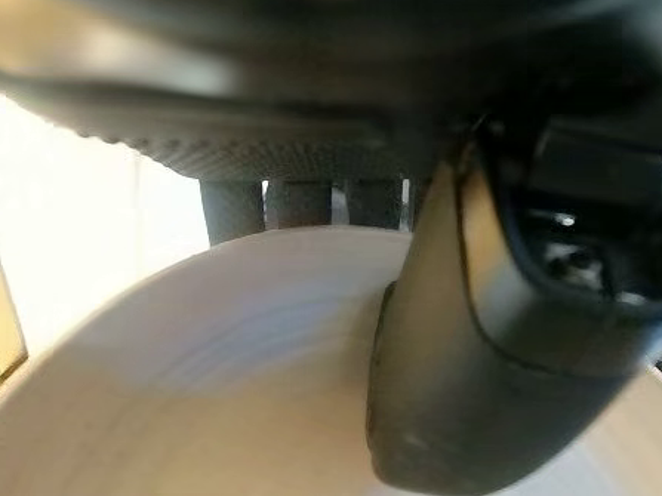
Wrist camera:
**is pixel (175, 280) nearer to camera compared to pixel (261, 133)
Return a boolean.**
false

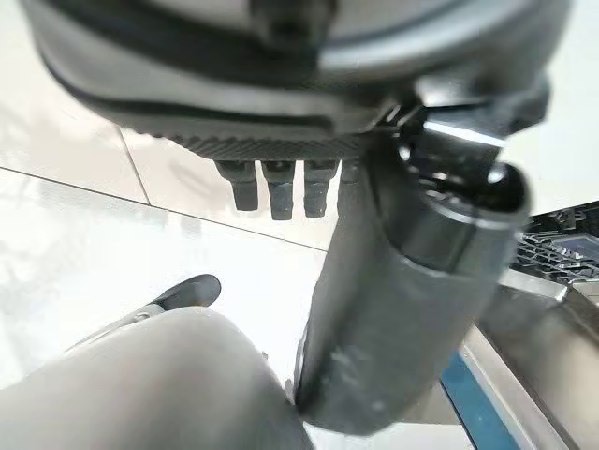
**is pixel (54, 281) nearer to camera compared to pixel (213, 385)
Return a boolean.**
false

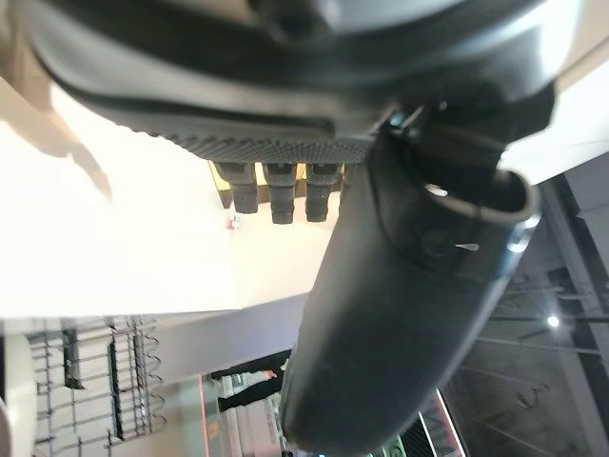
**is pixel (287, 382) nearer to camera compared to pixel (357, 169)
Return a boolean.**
false

